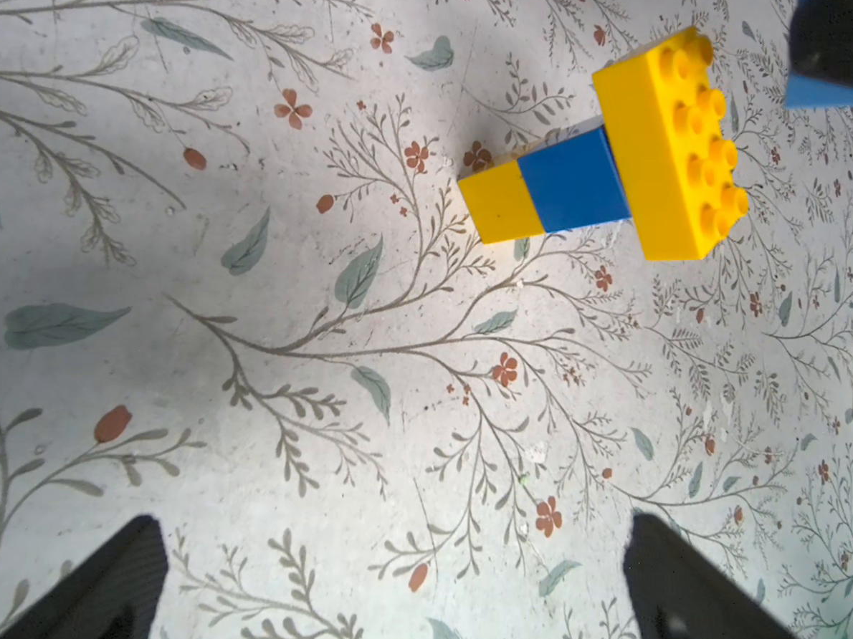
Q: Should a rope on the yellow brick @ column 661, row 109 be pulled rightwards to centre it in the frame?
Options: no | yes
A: no
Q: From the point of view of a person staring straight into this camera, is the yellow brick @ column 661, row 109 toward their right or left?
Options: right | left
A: left
